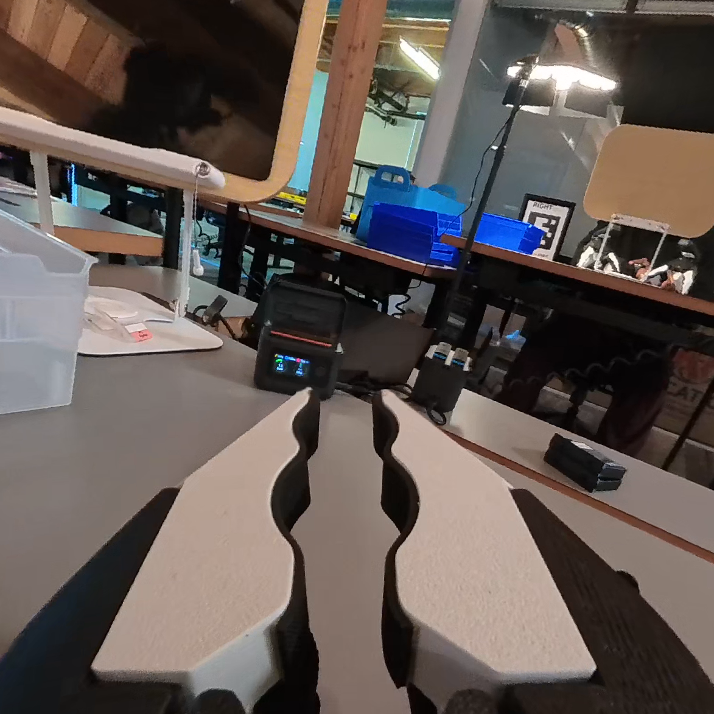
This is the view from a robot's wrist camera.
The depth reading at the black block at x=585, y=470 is 41.8 cm.
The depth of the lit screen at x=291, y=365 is 44.5 cm.
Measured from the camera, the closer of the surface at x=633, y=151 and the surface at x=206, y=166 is the surface at x=206, y=166.
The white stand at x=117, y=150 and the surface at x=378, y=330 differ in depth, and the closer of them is the white stand at x=117, y=150.
